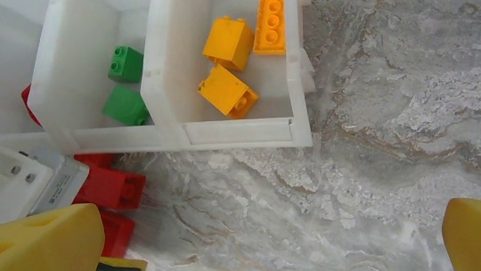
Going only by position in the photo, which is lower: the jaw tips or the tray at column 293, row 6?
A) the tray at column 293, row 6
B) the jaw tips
B) the jaw tips
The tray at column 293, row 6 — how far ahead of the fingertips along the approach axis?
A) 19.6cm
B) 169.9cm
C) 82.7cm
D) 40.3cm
A) 19.6cm
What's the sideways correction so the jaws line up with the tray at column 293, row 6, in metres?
0.018m right.
